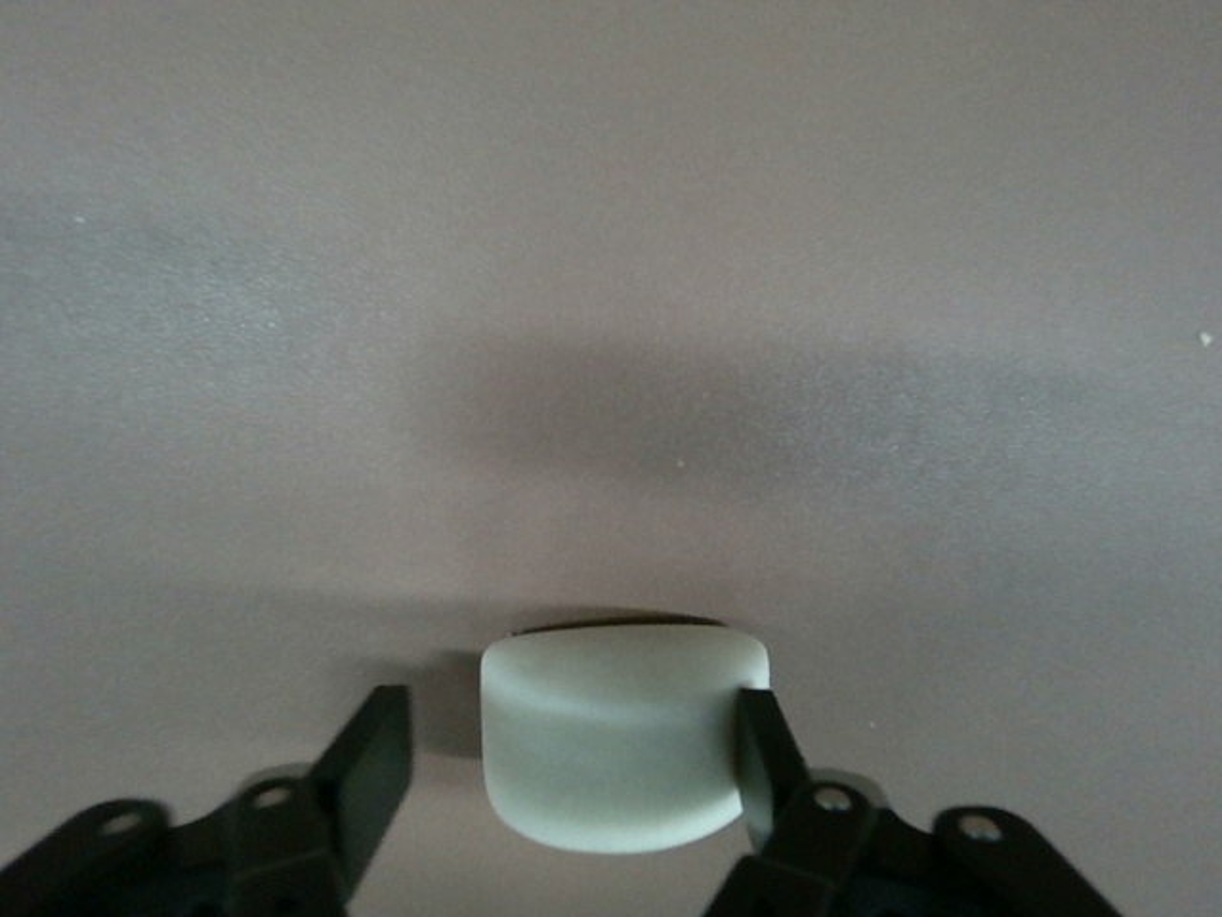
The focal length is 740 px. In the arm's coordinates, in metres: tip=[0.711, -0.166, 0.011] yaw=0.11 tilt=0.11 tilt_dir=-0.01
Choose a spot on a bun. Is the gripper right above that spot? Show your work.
Bun: at (615, 738)
Going straight down, the gripper lands at: (570, 746)
Gap right in the image ~ 0.008 m
Gap up in the image ~ 0.012 m
Image right, in the arm's axes = (cos(yaw), sin(yaw)) = (cos(0.11), sin(0.11)) = (0.994, 0.110)
Image up, in the arm's axes = (-sin(yaw), cos(yaw)) = (-0.110, 0.994)
Move = gap right * image right + gap up * image up = 0.008 * (0.994, 0.110) + 0.012 * (-0.110, 0.994) = (0.007, 0.013) m
Goal = tip + move = (0.711, -0.166) + (0.007, 0.013) = (0.718, -0.153) m
Distance to move = sqrt(0.007**2 + 0.013**2) = 0.015 m
Lined up (within 0.02 m)? 0.015 < 0.02, so yes
